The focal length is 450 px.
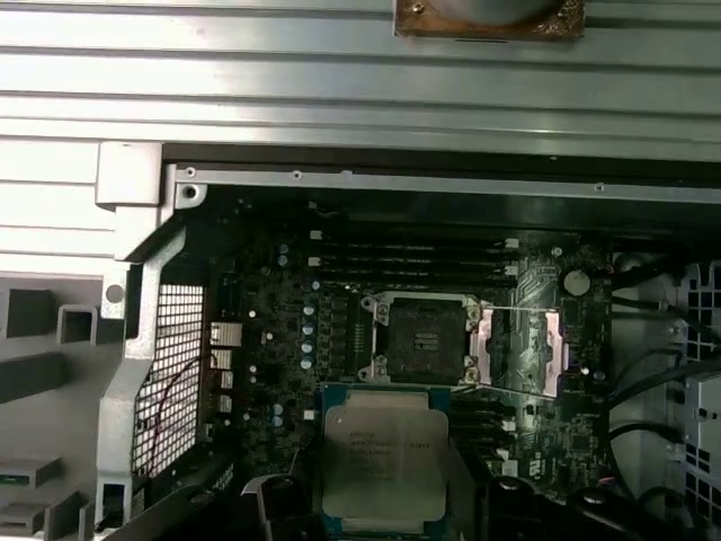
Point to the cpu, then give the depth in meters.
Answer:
[383, 457], 0.151 meters

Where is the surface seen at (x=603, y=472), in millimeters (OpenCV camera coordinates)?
(188, 151, 339)

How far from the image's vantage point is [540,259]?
34.8cm

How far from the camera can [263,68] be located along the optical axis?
383mm

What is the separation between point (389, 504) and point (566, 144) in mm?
333

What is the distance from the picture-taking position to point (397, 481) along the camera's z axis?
0.151 m

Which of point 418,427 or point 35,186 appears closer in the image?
point 418,427

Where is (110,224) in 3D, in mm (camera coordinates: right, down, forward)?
(-213, -43, 382)

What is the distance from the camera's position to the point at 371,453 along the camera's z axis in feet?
0.497

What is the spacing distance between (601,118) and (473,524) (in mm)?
369

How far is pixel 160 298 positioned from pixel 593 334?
30.9cm

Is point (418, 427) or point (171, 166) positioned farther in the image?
point (171, 166)

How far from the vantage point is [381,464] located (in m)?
0.151

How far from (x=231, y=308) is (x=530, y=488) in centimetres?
27.9

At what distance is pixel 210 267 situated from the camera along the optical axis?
1.040 ft

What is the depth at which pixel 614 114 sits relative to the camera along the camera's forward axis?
372 millimetres

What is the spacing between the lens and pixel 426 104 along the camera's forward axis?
1.239ft

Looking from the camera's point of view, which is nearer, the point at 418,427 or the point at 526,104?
the point at 418,427

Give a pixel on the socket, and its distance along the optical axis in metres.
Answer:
[427,336], 0.345 metres
